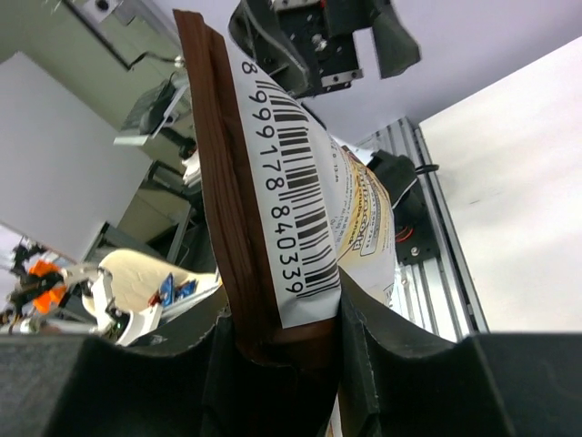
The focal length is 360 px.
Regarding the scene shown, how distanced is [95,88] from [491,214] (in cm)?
253.1

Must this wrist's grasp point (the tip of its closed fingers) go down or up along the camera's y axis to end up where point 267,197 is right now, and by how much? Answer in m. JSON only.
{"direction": "up", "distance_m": 0.026}

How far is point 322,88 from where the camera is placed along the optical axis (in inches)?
14.07

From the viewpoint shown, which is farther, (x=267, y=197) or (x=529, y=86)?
(x=529, y=86)

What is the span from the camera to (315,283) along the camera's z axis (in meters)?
0.100

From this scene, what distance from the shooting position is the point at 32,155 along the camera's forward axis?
1.947 meters

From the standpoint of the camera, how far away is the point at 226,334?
0.258ft

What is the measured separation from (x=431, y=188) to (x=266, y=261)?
2.077 feet

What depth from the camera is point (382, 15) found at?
0.320 meters

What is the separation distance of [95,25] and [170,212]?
283.6 cm

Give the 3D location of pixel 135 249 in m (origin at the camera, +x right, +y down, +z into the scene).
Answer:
(-1.022, 0.176, 2.271)

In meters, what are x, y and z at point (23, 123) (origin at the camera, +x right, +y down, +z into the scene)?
(-1.516, -0.553, 1.965)

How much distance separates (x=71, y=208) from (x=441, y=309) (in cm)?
214.5

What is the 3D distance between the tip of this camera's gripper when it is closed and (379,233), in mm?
48

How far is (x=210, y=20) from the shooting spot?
709mm

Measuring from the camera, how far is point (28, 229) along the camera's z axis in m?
1.808

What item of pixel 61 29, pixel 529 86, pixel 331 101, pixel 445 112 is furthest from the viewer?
pixel 61 29

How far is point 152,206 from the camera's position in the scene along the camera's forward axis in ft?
10.632

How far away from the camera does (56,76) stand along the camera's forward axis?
7.286 ft

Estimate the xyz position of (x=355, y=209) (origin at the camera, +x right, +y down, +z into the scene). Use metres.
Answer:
(0.024, -0.005, 0.142)

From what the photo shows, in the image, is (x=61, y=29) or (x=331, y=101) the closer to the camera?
(x=331, y=101)

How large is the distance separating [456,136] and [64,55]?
2.392 metres

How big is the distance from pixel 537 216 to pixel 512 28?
0.422 meters

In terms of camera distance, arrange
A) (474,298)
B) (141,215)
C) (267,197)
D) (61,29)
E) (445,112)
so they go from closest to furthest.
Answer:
(267,197), (474,298), (445,112), (61,29), (141,215)

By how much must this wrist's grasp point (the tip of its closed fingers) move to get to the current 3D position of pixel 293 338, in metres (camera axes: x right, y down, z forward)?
(0.001, 0.013, -0.051)

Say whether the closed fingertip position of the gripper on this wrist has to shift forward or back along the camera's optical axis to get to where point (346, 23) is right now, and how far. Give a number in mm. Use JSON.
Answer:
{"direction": "forward", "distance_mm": 197}

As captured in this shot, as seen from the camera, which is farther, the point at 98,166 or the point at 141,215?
the point at 141,215
